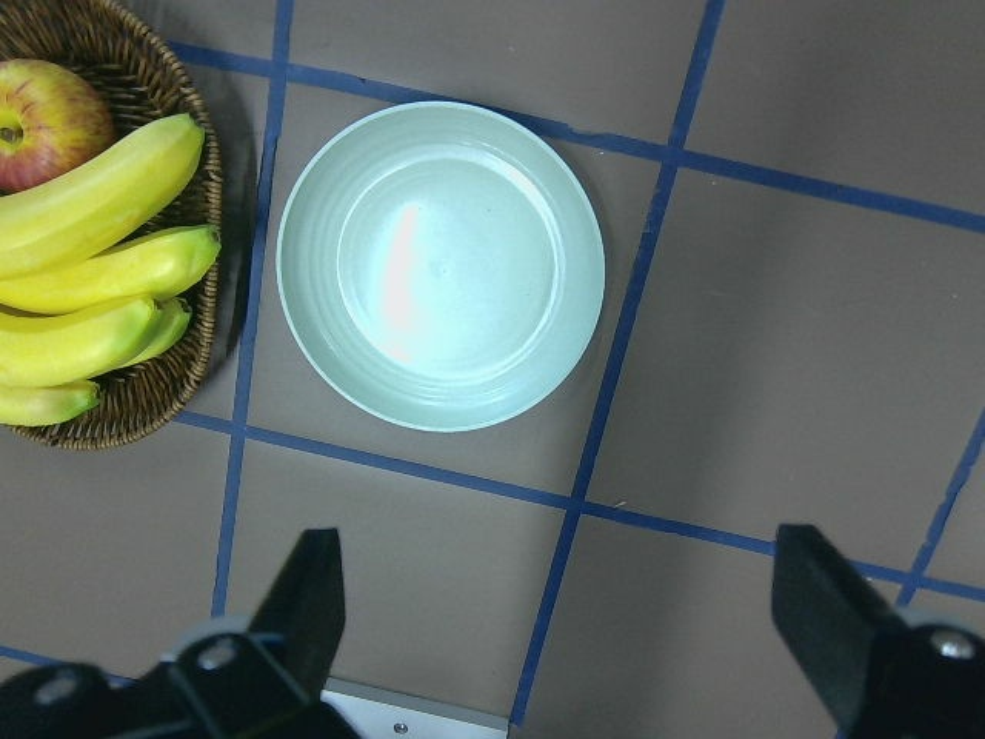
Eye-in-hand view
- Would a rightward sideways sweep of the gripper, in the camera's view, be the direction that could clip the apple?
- No.
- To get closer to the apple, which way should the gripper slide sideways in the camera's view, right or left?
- Left.
